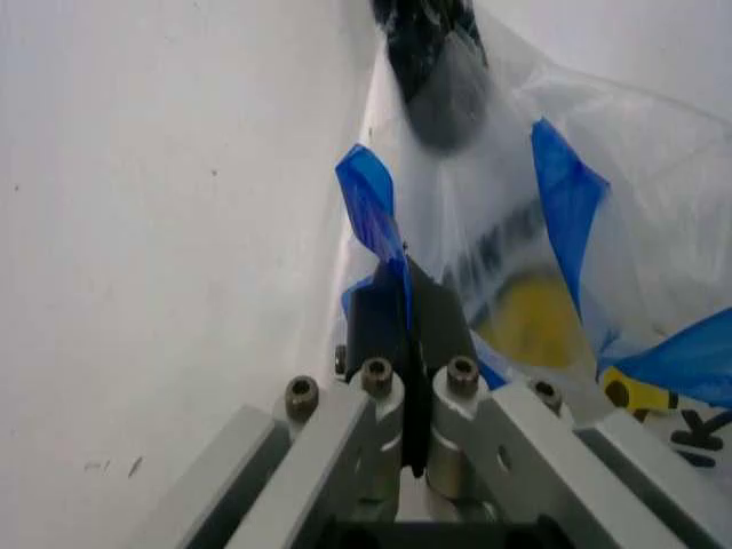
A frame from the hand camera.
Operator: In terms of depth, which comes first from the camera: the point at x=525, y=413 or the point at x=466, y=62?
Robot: point at x=525, y=413
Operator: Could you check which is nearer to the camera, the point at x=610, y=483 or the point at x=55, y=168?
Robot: point at x=610, y=483
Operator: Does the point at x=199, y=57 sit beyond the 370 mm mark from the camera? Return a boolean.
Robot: false
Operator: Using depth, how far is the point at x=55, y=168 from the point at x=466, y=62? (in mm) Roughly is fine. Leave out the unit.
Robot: 216
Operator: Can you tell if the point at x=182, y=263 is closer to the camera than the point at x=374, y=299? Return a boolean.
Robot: false
